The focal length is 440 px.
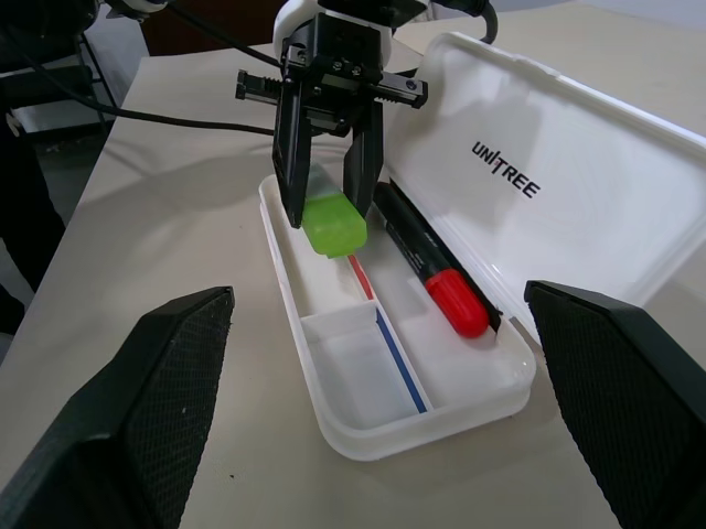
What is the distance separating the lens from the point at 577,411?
0.080 metres

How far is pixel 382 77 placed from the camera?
0.731 ft

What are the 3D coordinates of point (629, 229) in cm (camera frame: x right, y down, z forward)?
(10.0, -1.2, 15.3)

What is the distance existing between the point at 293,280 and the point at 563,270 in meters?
0.130

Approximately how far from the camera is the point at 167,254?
0.866ft

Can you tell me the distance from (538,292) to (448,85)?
192 millimetres

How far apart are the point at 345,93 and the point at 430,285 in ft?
0.359

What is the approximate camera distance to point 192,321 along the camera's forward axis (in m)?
0.078

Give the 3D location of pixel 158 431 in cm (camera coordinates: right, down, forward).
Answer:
(-2.7, 2.4, 6.3)

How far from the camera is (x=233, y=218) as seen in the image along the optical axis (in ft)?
0.942

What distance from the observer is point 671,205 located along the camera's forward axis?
0.142 m

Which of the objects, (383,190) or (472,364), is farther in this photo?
(383,190)

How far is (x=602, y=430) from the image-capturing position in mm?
72

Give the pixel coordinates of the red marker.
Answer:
[425,258]

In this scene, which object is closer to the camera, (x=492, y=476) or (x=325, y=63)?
(x=492, y=476)

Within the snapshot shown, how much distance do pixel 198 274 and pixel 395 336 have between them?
12.3cm

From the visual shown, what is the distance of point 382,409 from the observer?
0.174 m

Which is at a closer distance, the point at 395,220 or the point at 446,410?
the point at 446,410
